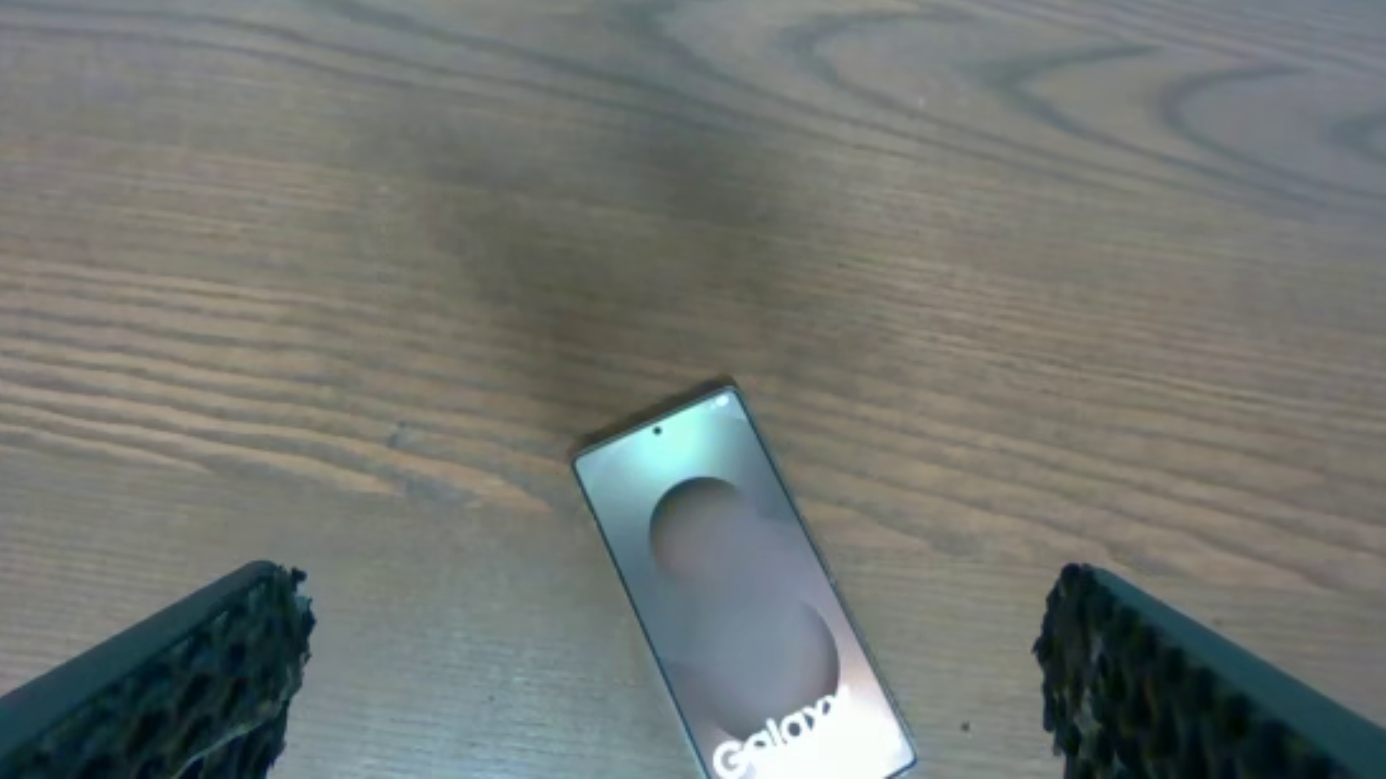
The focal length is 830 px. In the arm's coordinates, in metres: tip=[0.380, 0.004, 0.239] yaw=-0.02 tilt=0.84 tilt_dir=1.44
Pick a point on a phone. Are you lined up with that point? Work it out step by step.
Phone: pixel (785, 704)
Where the gripper would land if it went straight down: (603, 639)
Offset right in the picture ≈ 0.070 m
Offset up in the picture ≈ -0.024 m
Picture right, in the arm's axes = (cos(yaw), sin(yaw)) = (cos(-0.02), sin(-0.02)) = (1.000, -0.020)
Picture up, in the arm's axes = (-sin(yaw), cos(yaw)) = (0.020, 1.000)
Move = offset right * picture right + offset up * picture up = 0.070 * (1.000, -0.020) + (-0.024) * (0.020, 1.000) = (0.070, -0.025) m
New position = tip + move = (0.380, 0.004) + (0.070, -0.025) = (0.450, -0.021) m
Length of the move = sqrt(0.070^2 + (-0.025)^2) = 0.074 m
Lined up (within 0.02 m)? 0.074 >= 0.02, so no
